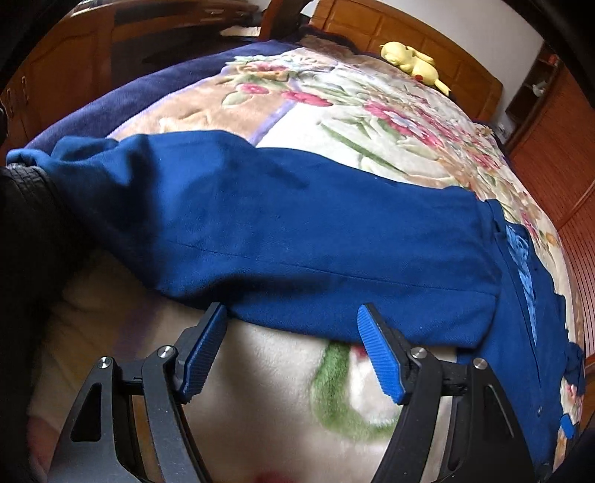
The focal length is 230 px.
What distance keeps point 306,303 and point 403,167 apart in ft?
0.706

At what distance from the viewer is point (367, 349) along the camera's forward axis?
91 mm

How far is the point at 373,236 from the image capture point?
5.39 inches

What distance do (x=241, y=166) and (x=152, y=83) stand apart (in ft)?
0.833

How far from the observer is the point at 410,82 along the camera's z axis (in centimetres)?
77.1

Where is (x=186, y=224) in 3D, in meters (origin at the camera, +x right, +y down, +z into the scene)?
(-0.057, -0.015, 0.117)

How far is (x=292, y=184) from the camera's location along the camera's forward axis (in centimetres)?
15.3

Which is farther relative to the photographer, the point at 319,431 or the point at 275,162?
the point at 275,162

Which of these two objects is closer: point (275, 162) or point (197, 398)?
point (197, 398)

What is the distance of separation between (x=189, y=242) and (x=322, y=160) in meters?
0.123

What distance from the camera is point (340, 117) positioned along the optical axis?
272 mm

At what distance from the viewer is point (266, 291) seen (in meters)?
0.112

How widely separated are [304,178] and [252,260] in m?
0.078

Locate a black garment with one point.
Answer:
(26, 238)

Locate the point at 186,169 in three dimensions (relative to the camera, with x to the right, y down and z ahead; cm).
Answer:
(-6.9, -5.3, 13.3)

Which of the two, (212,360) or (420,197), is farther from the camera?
(420,197)

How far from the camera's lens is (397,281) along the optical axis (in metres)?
0.122

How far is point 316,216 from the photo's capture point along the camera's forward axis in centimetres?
14.1
